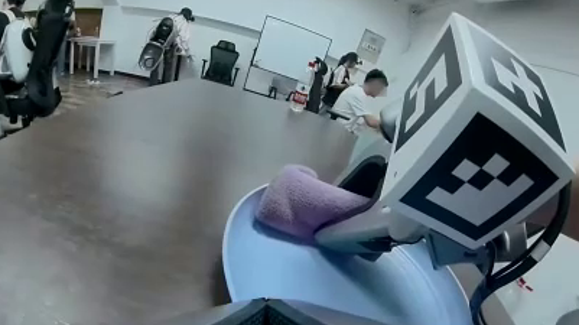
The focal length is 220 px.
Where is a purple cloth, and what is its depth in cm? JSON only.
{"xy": [298, 201], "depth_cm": 19.4}
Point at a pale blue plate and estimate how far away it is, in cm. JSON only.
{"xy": [397, 289], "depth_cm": 18.4}
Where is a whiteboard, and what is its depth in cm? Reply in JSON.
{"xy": [288, 48], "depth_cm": 368.5}
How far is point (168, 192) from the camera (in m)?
0.227
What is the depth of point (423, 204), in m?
0.082
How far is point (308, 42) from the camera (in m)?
3.625
